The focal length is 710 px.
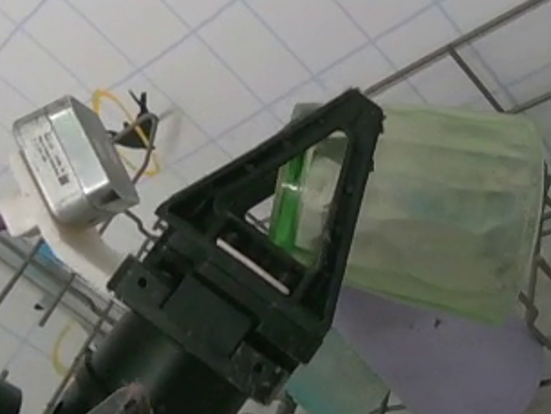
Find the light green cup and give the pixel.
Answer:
(454, 210)

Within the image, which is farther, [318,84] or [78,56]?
[78,56]

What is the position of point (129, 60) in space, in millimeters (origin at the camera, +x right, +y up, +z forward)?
(-125, 127, 619)

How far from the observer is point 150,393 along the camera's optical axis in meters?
0.248

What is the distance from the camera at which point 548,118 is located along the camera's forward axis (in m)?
0.488

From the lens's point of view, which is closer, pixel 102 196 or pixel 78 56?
pixel 102 196

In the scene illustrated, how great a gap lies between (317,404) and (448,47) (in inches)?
10.20

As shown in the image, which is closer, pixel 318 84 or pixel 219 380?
pixel 219 380

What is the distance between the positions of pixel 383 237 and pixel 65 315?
81.5 cm

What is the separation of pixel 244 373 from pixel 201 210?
52 mm

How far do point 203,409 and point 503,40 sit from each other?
0.328 m

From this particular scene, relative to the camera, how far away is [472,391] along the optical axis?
37.3 cm

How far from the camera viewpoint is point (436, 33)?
476 millimetres

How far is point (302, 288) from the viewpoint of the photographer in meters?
0.222

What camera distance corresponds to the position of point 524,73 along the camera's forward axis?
1.545 ft

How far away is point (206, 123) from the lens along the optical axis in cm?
64.2

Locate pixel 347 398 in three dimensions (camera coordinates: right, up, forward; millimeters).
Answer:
(49, -127, 474)

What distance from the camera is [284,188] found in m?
0.243
